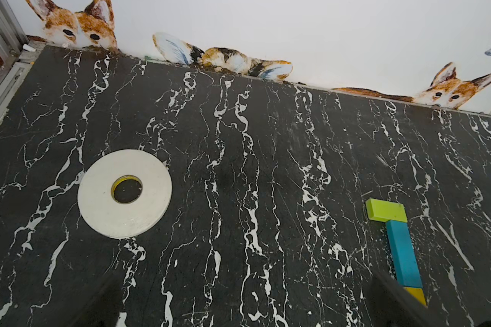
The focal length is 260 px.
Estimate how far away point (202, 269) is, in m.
0.334
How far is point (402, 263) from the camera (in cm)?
37.2
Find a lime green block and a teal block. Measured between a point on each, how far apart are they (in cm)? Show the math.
Lime green block: at (384, 210), depth ≈ 41.4 cm
Teal block: at (397, 229), depth ≈ 39.9 cm
Gap in the image plane ≈ 2.7 cm
Depth gap = 41.4 - 39.9 = 1.5 cm
Total distance = √(gap in the image plane² + depth gap²) = √(2.7² + 1.5²) = 3.1 cm
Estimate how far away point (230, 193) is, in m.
0.396
